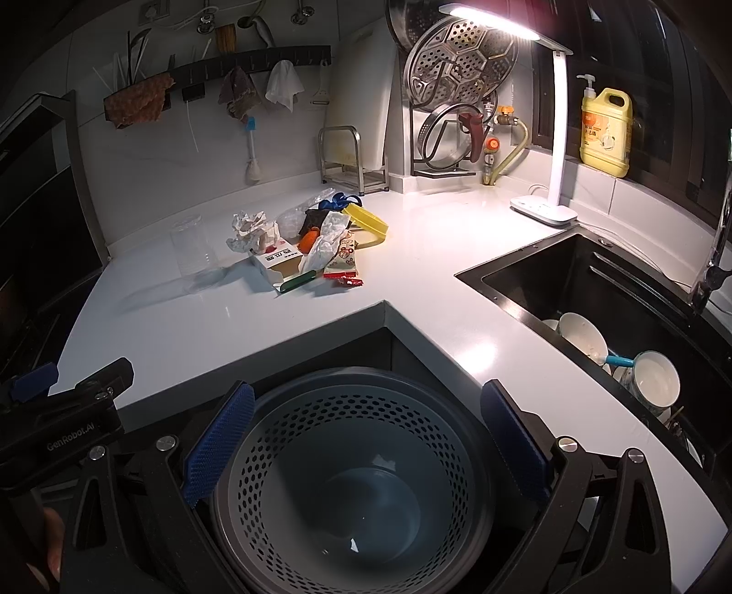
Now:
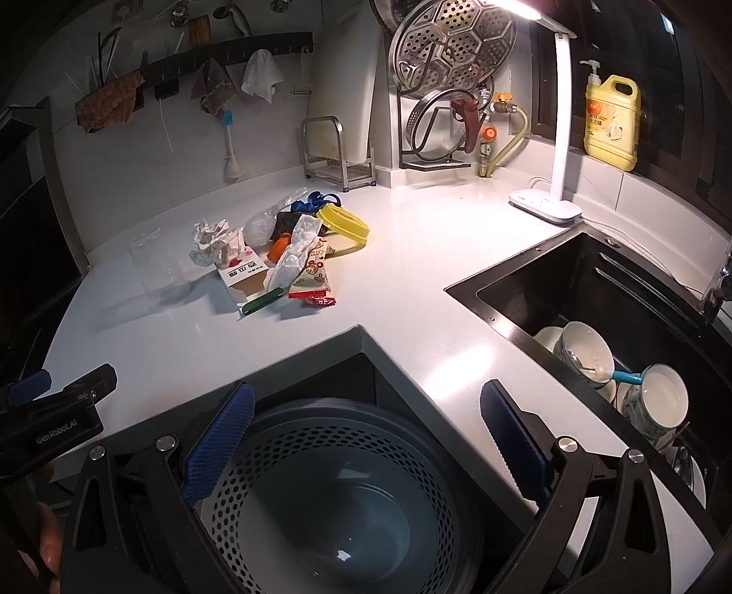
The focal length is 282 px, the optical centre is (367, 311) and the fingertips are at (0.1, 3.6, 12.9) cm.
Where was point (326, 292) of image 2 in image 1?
[356, 274]
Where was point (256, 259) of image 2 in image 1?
[290, 247]
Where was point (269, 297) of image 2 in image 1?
[304, 279]
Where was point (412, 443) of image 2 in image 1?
[431, 406]
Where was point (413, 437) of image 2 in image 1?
[432, 399]
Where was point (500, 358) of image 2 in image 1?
[512, 336]
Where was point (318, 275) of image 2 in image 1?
[349, 259]
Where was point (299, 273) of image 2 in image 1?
[333, 257]
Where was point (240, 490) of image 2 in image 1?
[266, 460]
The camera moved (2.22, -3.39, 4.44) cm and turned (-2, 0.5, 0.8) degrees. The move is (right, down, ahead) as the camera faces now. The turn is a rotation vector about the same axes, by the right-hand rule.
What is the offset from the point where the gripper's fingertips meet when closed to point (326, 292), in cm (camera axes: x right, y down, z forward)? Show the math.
In image 1: (356, 274)
Lens distortion: small
Without the rotation = (356, 274) rotated by (2, -0.5, -0.8) degrees = (353, 264)
Parallax in y = 264 - 292 = -28 px
Pixels from centre = 264 - 311 = -47 px
Depth = (focal length * move down - pixels from centre * move ahead) / parallax = (282 * (-3.39) - (-47) * 4.44) / (-28) = (-955.98 - (-208.68)) / (-28) = -747.3 / (-28) = 26.7 cm
Right of the camera = (x - centre x) * depth / focal length = (326 - 367) * 26.7 / 282 = -3.9 cm
Down from the camera = (y - centre y) * depth / focal length = (292 - 311) * 26.7 / 282 = -1.8 cm
Offset = (right, down, depth) - fingertips = (-3.9, -1.8, 26.7) - (0.1, 3.6, 12.9) = (-4.0, -5.4, 13.8) cm
Between the fingers? no
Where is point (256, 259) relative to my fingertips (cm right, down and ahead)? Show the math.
In image 1: (290, 247)
Lens distortion: too large to triangulate
Estimated depth ≈ 30.4 cm
Right of the camera ≈ -12.9 cm
Down from the camera ≈ -6.1 cm
Offset = (right, down, depth) - fingertips = (-12.9, -6.1, 30.4) - (0.1, 3.6, 12.9) = (-13.0, -9.7, 17.5) cm
Between the fingers? no
